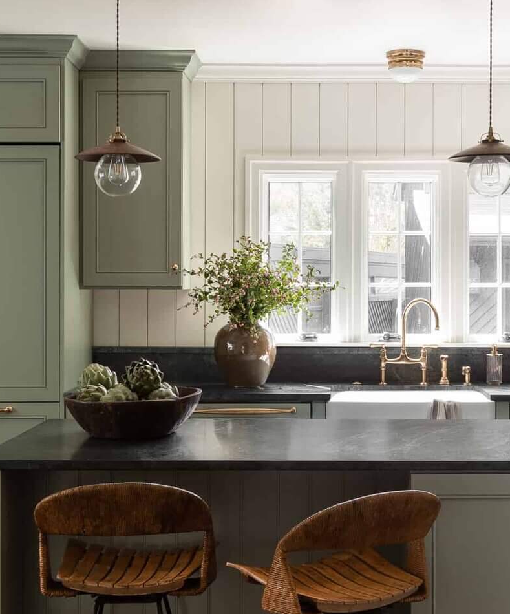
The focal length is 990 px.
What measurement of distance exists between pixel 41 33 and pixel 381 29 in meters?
1.61

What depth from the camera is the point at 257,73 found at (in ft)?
17.9

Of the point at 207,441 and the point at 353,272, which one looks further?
the point at 353,272

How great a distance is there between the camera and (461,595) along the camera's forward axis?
2.94 meters

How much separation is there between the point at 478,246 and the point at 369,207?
65 cm

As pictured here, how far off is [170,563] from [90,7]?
2.52 m

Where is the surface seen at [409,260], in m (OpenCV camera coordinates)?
(0.87, -0.26, 5.54)

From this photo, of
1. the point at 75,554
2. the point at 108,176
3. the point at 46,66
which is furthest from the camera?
the point at 46,66

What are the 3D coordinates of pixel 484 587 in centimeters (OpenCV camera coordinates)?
(69, 84, 293)

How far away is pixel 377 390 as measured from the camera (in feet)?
16.5

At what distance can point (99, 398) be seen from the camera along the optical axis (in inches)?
129

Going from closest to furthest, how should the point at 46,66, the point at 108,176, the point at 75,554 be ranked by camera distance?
the point at 75,554 < the point at 108,176 < the point at 46,66

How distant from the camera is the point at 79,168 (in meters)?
5.12

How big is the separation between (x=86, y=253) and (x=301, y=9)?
1714 mm

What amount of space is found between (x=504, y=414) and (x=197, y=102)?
2380 millimetres

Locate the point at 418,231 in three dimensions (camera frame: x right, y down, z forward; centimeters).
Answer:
(92, -42, 553)

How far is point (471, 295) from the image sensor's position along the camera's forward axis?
5512 mm

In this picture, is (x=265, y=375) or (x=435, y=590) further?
(x=265, y=375)

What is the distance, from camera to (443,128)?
5.45 metres

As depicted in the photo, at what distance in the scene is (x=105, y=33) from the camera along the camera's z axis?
473 cm

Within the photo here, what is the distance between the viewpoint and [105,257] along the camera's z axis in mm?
5143

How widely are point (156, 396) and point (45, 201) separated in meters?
1.84
